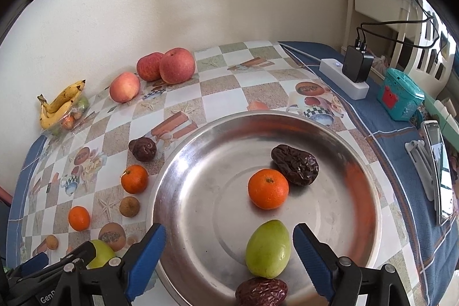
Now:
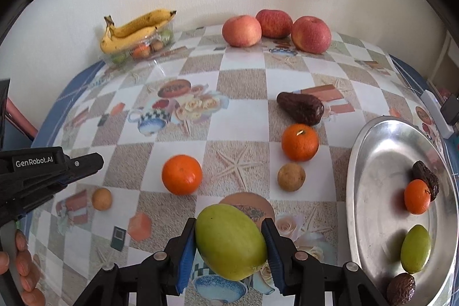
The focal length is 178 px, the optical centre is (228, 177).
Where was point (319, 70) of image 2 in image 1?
[173, 102]
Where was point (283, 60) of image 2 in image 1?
[149, 104]
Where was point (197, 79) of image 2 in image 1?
[93, 145]
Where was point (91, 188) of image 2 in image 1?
[47, 237]
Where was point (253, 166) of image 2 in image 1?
[115, 203]
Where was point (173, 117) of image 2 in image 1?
[80, 180]
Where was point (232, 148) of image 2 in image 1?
[105, 194]
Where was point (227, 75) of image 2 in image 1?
[108, 136]
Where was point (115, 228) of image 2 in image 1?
[61, 259]
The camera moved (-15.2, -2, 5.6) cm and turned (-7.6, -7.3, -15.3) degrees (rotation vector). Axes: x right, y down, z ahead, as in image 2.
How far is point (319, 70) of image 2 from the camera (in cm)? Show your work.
Match in image 1: (173, 102)
Lens distortion: too large to triangulate
Estimated depth ≈ 20.3 cm
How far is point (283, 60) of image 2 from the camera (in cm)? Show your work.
Match in image 1: (149, 104)
Lens distortion: too large to triangulate
Estimated depth ≈ 22.2 cm
